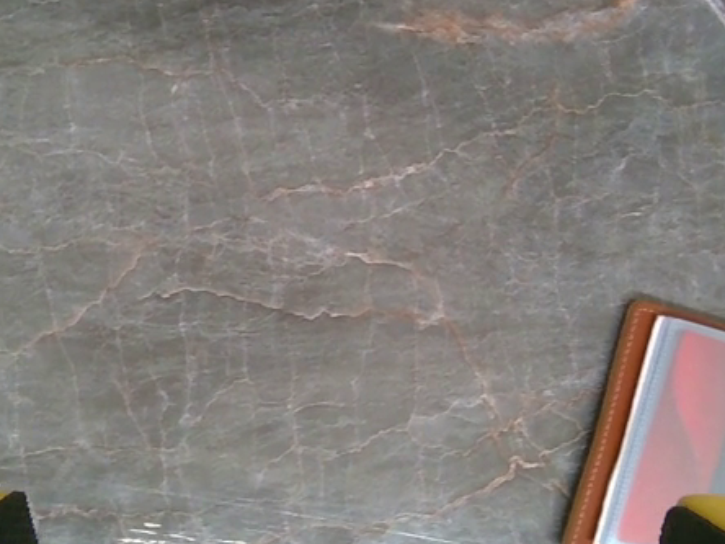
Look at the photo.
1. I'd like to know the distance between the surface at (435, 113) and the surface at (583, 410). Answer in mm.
127 mm
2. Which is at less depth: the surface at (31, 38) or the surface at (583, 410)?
the surface at (31, 38)
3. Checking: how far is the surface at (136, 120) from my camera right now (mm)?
204 mm
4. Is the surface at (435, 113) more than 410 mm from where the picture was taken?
no
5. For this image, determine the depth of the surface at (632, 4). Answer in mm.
243 mm
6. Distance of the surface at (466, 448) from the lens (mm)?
241 mm
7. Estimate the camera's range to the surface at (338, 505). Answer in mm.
230 mm
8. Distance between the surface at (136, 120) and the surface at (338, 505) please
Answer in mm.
150 mm
